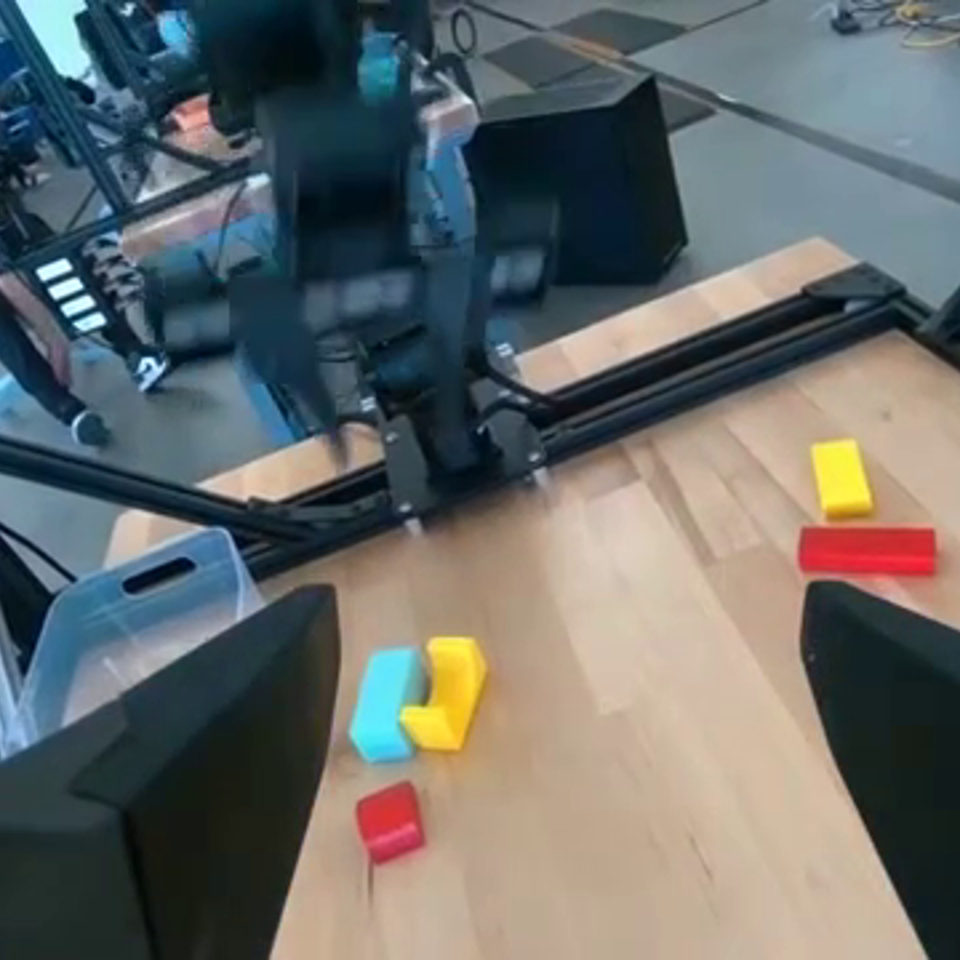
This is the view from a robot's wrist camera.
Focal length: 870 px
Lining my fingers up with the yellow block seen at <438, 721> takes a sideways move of 4.9 centimetres left.
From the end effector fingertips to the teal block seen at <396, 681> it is 42.8 centimetres.
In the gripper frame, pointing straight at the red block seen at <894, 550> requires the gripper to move down.
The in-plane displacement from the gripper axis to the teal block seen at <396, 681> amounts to 7.6 centimetres left and 24.3 centimetres down.
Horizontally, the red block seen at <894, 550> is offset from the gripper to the right.
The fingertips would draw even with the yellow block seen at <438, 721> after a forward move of 31.7 centimetres.
